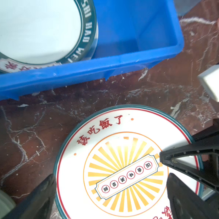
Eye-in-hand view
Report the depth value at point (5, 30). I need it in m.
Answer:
about 0.192 m
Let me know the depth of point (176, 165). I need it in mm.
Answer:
about 166 mm
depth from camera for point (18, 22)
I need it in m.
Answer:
about 0.200 m
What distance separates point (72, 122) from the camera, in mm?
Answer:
about 229 mm
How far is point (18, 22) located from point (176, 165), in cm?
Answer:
about 31.4 cm
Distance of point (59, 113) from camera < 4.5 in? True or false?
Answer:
false
